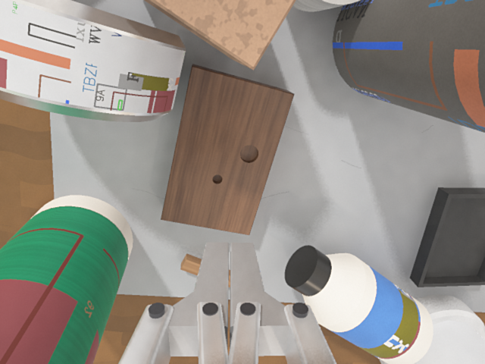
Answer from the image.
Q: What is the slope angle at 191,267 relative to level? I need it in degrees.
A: 0°
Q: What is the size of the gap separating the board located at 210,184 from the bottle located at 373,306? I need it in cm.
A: 3.8 centimetres
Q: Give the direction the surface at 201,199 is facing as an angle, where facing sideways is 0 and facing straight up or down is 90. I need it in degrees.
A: 90°
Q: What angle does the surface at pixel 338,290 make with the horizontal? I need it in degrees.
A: 37°
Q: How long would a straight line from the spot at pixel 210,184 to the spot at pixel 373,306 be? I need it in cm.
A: 12.7 centimetres
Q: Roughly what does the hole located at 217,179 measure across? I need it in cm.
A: 0.6 centimetres
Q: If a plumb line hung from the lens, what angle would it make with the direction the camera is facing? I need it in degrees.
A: 24°
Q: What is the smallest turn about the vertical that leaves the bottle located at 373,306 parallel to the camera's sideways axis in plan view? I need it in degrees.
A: 39°
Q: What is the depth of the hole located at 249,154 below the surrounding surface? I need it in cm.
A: 0.4 centimetres
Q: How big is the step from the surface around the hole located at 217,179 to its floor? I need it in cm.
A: 0.4 centimetres
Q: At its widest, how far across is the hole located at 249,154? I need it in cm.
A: 1.1 centimetres
